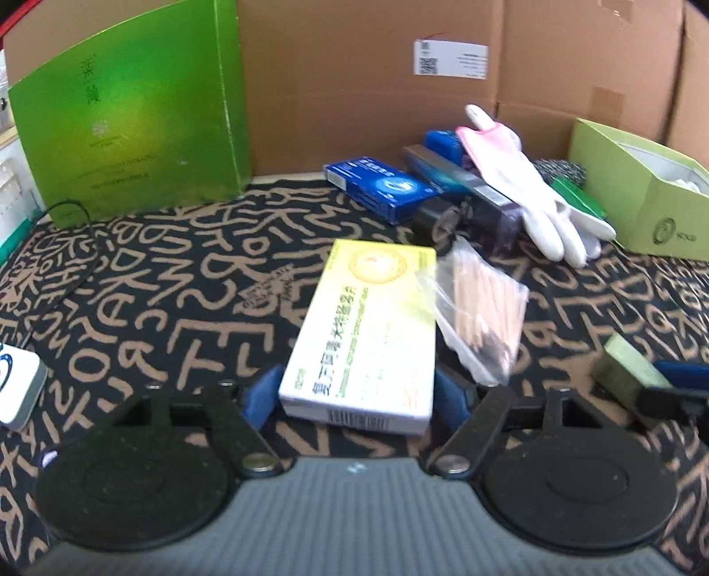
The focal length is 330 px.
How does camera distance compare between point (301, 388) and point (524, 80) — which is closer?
point (301, 388)

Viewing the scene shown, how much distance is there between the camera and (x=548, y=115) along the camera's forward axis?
1.037 feet

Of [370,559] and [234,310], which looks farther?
[234,310]

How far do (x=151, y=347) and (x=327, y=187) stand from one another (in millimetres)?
228

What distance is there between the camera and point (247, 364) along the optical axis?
0.561ft

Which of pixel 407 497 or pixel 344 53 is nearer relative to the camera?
pixel 407 497

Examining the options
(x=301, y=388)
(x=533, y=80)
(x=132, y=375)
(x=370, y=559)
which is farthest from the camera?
(x=533, y=80)

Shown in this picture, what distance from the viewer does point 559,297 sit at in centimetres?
20.8

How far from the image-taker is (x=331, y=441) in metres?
0.137

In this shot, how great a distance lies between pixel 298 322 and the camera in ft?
0.639

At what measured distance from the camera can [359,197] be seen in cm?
29.1

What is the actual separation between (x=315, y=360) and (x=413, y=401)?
0.046 m

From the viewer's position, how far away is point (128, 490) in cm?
4.3

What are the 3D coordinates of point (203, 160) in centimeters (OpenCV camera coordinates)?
(-14.8, -12.4, 27.6)

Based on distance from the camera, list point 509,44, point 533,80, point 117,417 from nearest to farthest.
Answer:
point 117,417 → point 509,44 → point 533,80

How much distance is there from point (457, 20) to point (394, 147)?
16.9cm

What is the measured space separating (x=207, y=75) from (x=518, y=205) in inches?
10.95

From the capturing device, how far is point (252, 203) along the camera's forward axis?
0.301 m

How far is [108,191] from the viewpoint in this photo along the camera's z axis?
0.275 meters

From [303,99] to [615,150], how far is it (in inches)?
13.39

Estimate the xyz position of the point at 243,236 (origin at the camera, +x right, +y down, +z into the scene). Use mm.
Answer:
(-94, -44, 261)

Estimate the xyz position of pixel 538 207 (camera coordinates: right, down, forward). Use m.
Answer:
(0.139, -0.062, 0.219)

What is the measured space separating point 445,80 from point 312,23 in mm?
153
